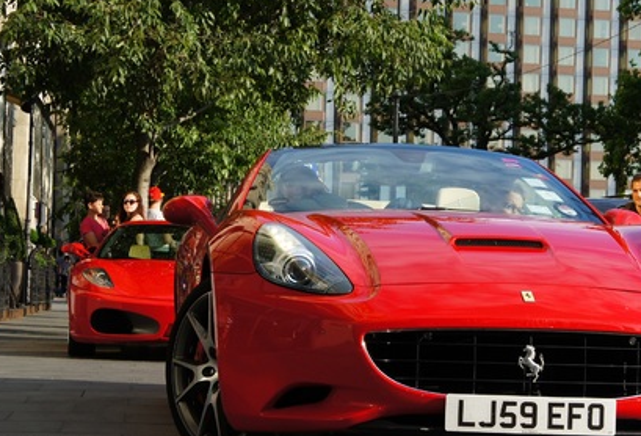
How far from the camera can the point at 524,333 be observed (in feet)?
17.4

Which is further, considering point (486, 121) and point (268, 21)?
point (486, 121)

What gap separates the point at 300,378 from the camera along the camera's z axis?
5313 millimetres

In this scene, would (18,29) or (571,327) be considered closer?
(571,327)

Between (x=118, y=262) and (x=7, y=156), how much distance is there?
2018 centimetres

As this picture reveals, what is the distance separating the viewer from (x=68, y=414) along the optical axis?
789 centimetres

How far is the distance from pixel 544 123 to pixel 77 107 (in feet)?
169

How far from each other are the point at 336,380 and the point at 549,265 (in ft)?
3.10

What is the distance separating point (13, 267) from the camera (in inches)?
997

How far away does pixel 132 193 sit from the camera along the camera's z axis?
1779 cm

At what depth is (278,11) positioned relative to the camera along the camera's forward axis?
22558 mm

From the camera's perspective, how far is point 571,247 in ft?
19.3

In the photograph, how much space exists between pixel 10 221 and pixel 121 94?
5.04 m

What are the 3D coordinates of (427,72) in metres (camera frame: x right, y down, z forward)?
(1.67, -2.28, 24.38)

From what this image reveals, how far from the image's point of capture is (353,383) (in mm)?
5240

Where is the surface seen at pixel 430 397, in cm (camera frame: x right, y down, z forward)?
(37, 60, 521)

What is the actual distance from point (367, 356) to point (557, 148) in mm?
68251

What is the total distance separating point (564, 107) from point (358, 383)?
221 feet

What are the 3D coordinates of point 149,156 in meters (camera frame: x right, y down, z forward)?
(-2.79, -1.01, 25.41)

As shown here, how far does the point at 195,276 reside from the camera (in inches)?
274

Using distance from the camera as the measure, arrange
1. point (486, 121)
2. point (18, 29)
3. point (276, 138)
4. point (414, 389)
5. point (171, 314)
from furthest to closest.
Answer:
1. point (486, 121)
2. point (276, 138)
3. point (18, 29)
4. point (171, 314)
5. point (414, 389)

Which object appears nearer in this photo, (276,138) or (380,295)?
(380,295)

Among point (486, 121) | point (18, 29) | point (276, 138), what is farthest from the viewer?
point (486, 121)
